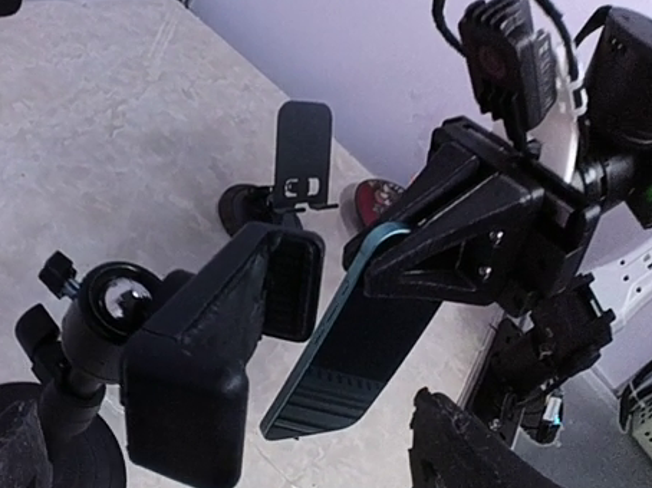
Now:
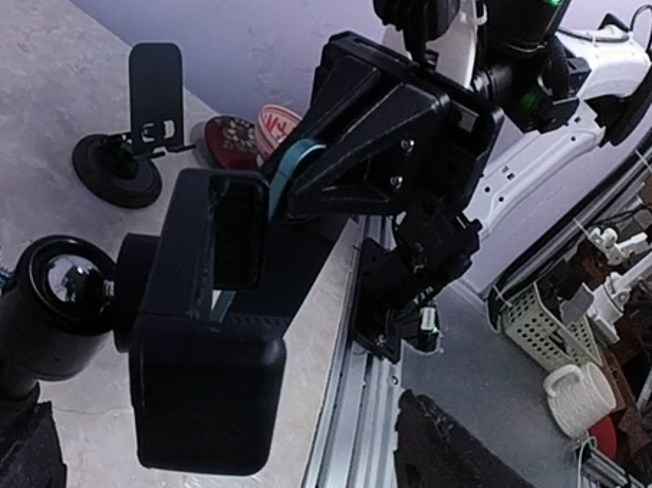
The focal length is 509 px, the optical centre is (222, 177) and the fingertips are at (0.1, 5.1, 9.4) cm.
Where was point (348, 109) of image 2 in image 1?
[440, 196]
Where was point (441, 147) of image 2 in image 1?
[533, 240]
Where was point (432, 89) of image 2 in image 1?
[527, 181]
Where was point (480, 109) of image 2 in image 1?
[576, 205]
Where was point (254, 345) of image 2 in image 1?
[214, 372]
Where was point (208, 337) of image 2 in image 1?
[179, 358]
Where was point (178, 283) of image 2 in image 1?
[184, 312]
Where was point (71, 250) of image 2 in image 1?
[132, 276]
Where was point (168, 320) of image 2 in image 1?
[156, 339]
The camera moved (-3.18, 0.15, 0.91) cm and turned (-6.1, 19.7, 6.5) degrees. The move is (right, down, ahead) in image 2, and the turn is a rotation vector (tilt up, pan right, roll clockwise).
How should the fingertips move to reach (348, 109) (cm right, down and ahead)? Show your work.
Match in image 1: (440, 196)
Lens distortion: too large to triangulate
Depth by eye ≈ 21.7 cm
Right of the camera ≈ 5.5 cm
Down from the camera ≈ -3.0 cm
From the fingertips = (right, down, depth) - fingertips = (5.5, -3.0, 21.7) - (0.1, 5.1, 9.4) = (5.4, -8.1, 12.3) cm
Would the fingertips close on that exact spot? no
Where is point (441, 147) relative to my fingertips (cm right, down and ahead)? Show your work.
Match in image 1: (533, 240)
Lens distortion: too large to triangulate
Depth by eye ≈ 22.9 cm
Right of the camera ≈ 10.5 cm
Down from the camera ≈ -1.4 cm
From the fingertips = (right, down, depth) - fingertips = (10.5, -1.4, 22.9) - (0.1, 5.1, 9.4) = (10.4, -6.5, 13.5) cm
Would the fingertips close on that exact spot? no
